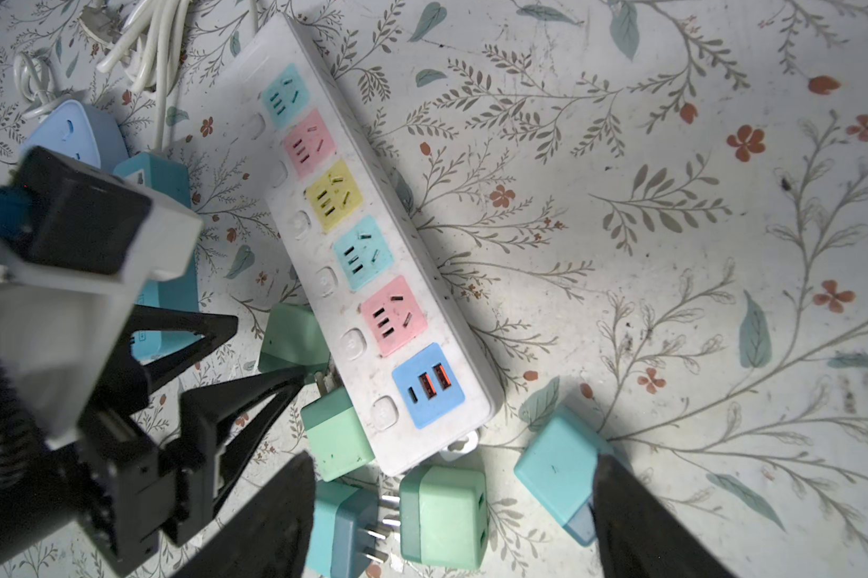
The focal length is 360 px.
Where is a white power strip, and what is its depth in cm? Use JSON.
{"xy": [410, 361], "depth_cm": 20.2}
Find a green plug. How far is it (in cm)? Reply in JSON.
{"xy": [442, 495], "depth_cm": 19.4}
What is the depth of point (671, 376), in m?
0.185
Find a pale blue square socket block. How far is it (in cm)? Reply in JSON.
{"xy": [555, 469], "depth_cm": 17.6}
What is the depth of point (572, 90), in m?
0.214
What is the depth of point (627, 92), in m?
0.204
